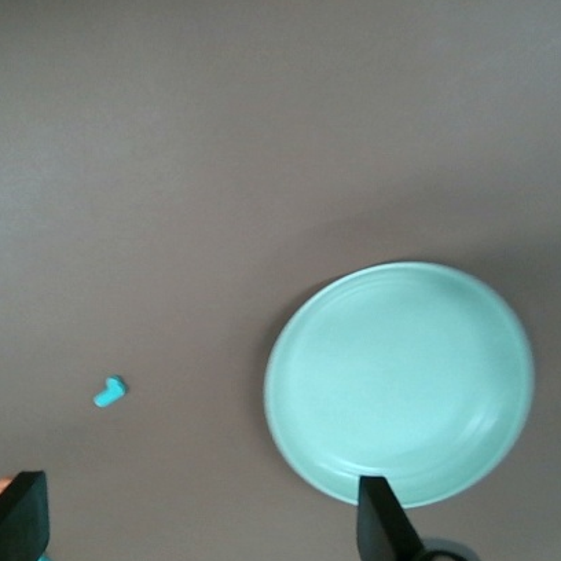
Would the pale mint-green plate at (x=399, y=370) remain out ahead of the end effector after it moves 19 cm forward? yes
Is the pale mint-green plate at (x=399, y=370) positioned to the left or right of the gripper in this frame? right
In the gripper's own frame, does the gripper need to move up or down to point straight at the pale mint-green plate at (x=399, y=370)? down
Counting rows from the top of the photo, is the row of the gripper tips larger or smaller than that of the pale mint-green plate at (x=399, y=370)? larger
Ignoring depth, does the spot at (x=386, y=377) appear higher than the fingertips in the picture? yes
